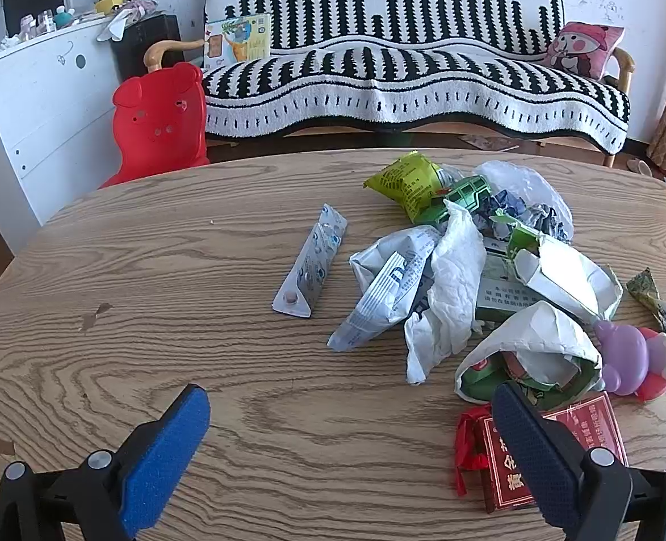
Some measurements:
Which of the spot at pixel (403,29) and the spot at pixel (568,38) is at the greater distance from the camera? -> the spot at pixel (403,29)
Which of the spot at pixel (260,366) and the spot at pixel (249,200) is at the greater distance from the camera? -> the spot at pixel (249,200)
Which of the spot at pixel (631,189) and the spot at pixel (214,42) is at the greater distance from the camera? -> the spot at pixel (214,42)
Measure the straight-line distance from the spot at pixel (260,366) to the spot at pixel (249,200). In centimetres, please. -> 22.5 centimetres
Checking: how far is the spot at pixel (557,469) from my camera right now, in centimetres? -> 5.9 centimetres
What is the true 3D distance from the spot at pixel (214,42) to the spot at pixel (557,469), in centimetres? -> 162.7 centimetres
